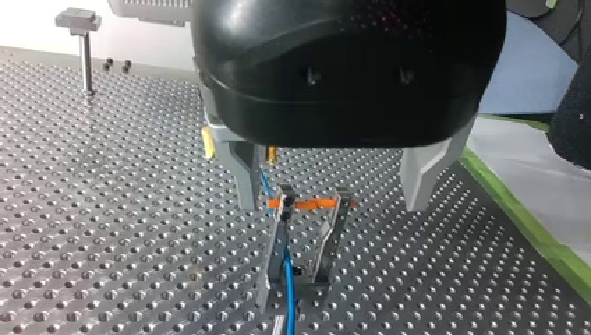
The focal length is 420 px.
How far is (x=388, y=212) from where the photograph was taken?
0.48 m

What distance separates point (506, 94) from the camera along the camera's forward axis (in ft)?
3.11

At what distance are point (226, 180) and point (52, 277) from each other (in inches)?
8.01

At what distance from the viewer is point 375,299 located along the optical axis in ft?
1.19

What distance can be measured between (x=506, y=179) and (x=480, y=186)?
0.251 ft

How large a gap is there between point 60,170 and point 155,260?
0.17 m

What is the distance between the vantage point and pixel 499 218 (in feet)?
1.72

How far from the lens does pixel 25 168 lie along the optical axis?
0.43 meters

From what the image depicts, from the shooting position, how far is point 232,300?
0.33 metres

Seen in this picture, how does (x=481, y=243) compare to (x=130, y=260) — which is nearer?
(x=130, y=260)

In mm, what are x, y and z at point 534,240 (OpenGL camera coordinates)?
(273, -70, -496)

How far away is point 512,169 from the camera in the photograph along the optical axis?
2.214ft

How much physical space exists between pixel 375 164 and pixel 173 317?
36.3 cm

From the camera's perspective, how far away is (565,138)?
84.3cm

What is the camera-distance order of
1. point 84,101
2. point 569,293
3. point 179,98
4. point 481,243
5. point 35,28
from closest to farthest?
point 569,293 < point 481,243 < point 84,101 < point 179,98 < point 35,28

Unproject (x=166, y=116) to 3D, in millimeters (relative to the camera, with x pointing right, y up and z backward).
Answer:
(-185, 89, -587)

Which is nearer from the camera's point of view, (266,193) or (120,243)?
(120,243)

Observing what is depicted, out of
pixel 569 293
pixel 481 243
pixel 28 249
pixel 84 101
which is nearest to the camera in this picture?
pixel 28 249

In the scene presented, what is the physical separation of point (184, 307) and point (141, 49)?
0.59 meters

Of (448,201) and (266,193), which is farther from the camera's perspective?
(448,201)

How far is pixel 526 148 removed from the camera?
0.78 m

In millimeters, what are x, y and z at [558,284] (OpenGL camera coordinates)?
(262, -105, -432)

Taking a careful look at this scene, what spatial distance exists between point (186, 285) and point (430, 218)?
29.1 cm
